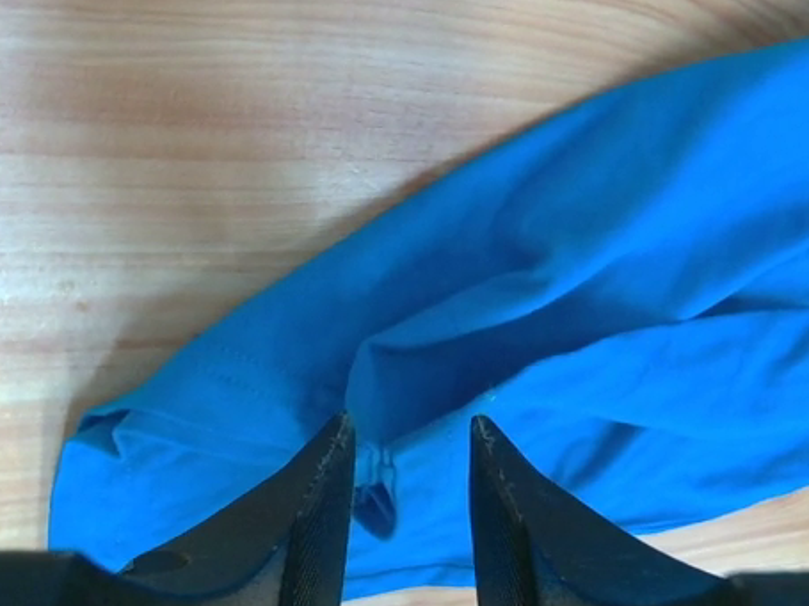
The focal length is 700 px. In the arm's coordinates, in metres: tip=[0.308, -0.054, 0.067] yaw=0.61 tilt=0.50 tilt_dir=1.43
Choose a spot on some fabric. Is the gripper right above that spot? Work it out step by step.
Fabric: at (697, 285)
Going straight down, the gripper lands at: (372, 374)
Gap right in the image ~ 0.109 m
Gap up in the image ~ 0.003 m
Image right, in the arm's axes = (cos(yaw), sin(yaw)) = (cos(0.61), sin(0.61)) = (0.820, 0.573)
Image up, in the arm's axes = (-sin(yaw), cos(yaw)) = (-0.573, 0.820)
Move = gap right * image right + gap up * image up = 0.109 * (0.820, 0.573) + 0.003 * (-0.573, 0.820) = (0.088, 0.065) m
New position = tip + move = (0.308, -0.054) + (0.088, 0.065) = (0.396, 0.011) m
Length of the move = sqrt(0.088**2 + 0.065**2) = 0.109 m
Lined up (within 0.02 m)? 0.109 >= 0.02, so no
